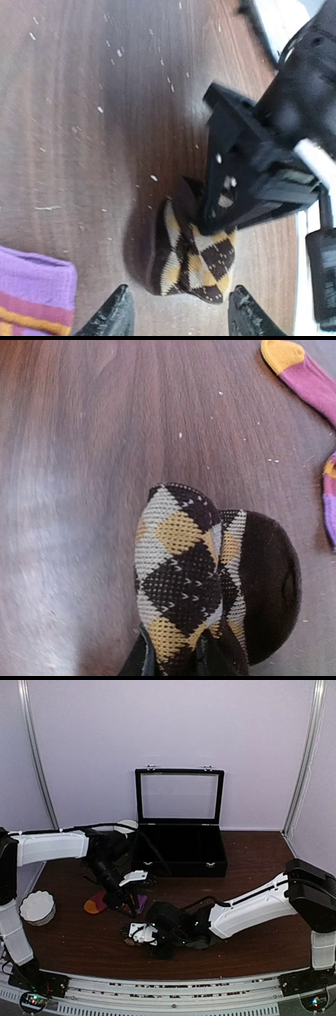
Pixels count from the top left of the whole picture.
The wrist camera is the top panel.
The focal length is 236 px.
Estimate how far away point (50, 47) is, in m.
0.175
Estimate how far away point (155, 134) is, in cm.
19.7
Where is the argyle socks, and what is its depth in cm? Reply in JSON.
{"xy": [193, 260], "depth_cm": 17.0}
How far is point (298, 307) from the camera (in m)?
0.224
